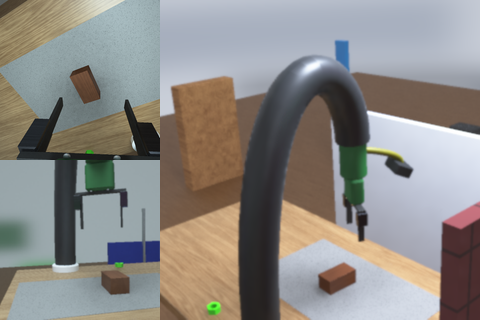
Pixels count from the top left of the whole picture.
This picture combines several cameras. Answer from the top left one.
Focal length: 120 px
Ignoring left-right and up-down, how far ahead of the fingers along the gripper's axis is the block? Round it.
10 cm
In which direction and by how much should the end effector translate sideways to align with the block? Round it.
Left by 2 cm
